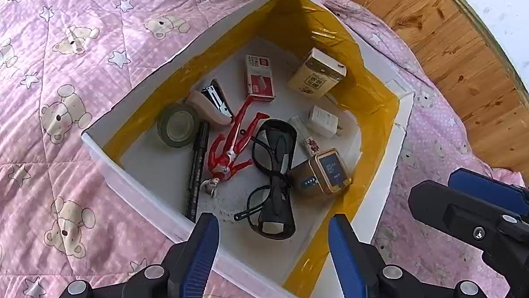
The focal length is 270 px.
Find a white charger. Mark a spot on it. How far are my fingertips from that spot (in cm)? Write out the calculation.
Where the fingertips would meet: pixel (271, 219), depth ≈ 13.1 cm
White charger: pixel (324, 121), depth ≈ 37.0 cm
Forward = object depth - fingertip depth = 37.0 - 13.1 = 23.9 cm
Right of the fingertips ≈ 7.2 cm
Down from the fingertips ≈ -7.2 cm
Straight-line distance = √(forward² + right² + down²) = √(23.9² + 7.2² + (-7.2)²) = 26.0 cm
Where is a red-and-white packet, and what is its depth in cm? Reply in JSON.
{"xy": [260, 77], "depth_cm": 36.0}
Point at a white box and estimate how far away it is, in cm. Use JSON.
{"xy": [140, 166], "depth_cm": 25.9}
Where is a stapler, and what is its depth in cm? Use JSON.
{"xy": [211, 106], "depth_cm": 30.3}
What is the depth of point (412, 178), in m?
0.443
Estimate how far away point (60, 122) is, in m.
0.235
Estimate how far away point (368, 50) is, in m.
0.325
